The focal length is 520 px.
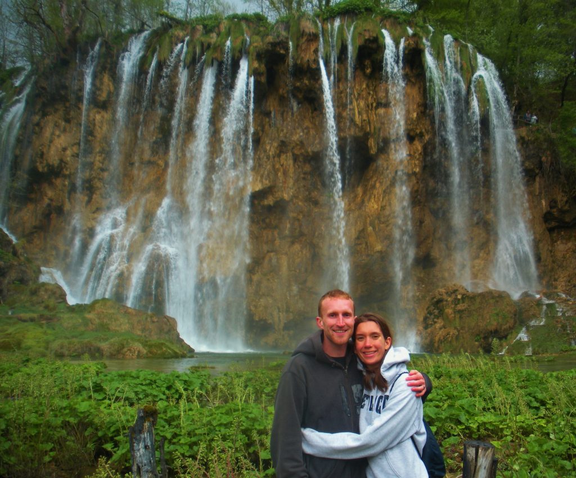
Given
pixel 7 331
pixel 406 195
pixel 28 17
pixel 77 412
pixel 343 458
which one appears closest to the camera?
pixel 343 458

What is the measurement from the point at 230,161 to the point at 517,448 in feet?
66.8

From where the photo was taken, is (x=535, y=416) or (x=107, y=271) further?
(x=107, y=271)

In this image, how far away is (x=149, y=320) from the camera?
1714 centimetres

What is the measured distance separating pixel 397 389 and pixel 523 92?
2642 cm

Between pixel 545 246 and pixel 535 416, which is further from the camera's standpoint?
pixel 545 246

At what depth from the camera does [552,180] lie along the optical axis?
23.8 meters

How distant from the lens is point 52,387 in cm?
549

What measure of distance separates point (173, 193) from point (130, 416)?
67.7 feet

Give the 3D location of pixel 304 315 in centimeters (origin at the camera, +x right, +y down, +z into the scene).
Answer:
(70, 332, 2250)

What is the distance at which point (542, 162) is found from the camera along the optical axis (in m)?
23.7

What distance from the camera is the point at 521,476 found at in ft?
12.3

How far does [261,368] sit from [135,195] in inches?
706

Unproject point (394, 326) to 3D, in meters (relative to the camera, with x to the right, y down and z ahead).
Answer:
(4.49, 3.68, 21.84)

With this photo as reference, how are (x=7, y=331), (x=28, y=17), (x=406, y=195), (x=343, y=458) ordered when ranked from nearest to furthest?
(x=343, y=458) → (x=7, y=331) → (x=406, y=195) → (x=28, y=17)

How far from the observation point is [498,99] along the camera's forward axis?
2350 centimetres

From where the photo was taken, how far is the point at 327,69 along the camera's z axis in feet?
74.3

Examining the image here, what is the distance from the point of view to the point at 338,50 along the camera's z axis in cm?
2239

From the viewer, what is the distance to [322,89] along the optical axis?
22.8 m

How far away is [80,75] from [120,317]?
55.5 ft

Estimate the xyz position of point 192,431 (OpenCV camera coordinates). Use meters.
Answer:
(-0.88, 1.78, 4.79)

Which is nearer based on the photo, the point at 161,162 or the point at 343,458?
the point at 343,458

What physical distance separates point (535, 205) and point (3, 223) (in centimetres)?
2675
